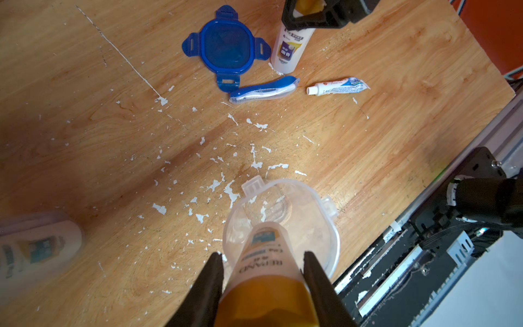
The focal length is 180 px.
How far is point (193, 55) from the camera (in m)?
0.273
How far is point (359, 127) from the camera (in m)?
0.302
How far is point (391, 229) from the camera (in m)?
0.293
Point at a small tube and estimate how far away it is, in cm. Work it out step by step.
Pixel: (349, 85)
Edge pixels: (306, 88), (366, 84)
Apparent size = √((366 − 306)² + (88 − 84)²) = 60 px
Actual size ≈ 9.9 cm
Distance from the camera = focal length × actual size / apparent size = 180 × 9.9 / 60 = 29.7 cm
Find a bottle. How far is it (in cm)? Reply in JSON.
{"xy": [291, 40], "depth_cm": 22.9}
